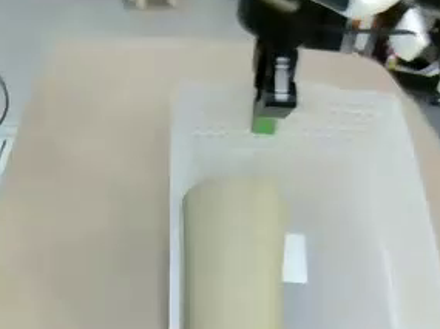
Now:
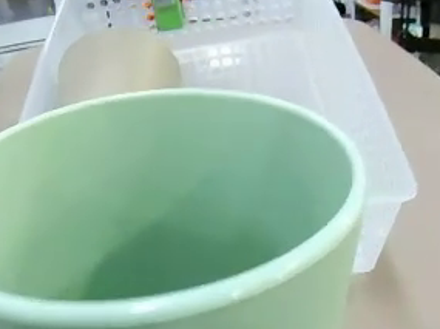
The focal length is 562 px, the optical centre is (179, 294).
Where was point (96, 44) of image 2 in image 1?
[235, 192]
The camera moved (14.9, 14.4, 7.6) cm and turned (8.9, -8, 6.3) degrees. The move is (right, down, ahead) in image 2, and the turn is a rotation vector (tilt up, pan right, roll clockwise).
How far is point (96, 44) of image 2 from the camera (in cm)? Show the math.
Match in image 1: (235, 192)
Lens distortion: too large to triangulate
Depth ≈ 33.8 cm
